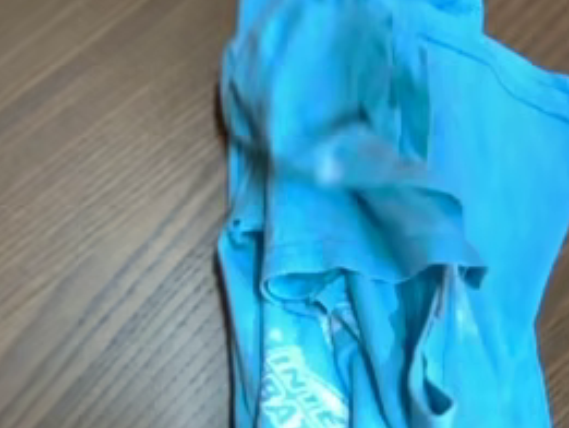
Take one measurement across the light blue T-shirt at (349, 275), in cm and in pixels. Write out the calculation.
Physical span ~ 17.9 cm
Opposite edges: (220, 264), (541, 292)
Span in pixels = sqrt((541 - 220)**2 + (292 - 264)**2) = 322 px
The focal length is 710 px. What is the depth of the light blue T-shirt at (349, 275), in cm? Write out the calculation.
Depth = focal length * physical span / span in pixels = 710 * 17.9 / 322 = 39.5 cm
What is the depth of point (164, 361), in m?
0.366
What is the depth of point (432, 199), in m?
0.334
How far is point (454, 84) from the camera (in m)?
0.393
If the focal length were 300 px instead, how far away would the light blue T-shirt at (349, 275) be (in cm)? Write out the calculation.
Depth = focal length * physical span / span in pixels = 300 * 17.9 / 322 = 16.7 cm
